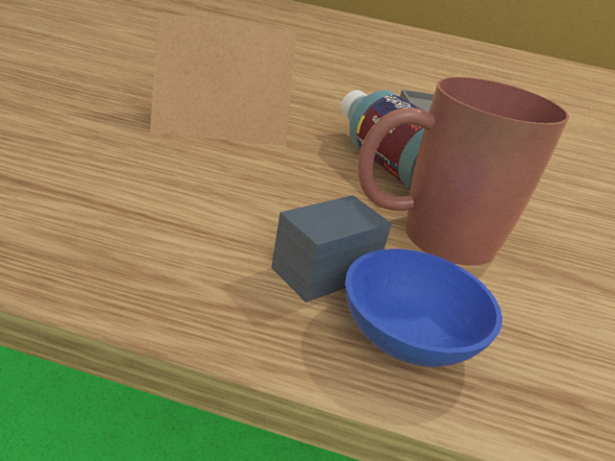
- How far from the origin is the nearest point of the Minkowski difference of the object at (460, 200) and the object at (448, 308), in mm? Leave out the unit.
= 41
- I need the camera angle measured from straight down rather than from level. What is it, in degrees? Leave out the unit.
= 58
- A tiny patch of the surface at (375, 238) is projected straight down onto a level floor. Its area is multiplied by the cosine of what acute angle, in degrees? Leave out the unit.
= 90
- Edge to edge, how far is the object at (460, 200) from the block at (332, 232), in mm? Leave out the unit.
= 20
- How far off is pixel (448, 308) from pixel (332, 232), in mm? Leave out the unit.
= 80
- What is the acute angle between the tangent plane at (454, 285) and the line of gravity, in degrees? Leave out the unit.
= 24
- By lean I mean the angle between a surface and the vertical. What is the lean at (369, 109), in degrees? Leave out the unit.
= 37
